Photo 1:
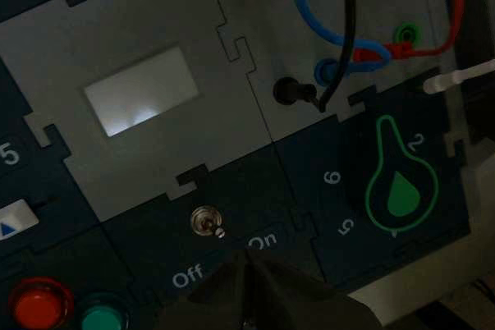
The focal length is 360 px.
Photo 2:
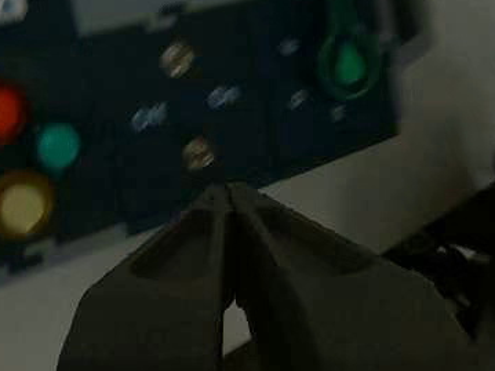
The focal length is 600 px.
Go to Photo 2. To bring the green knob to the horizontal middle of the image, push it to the right.
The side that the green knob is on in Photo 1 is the right.
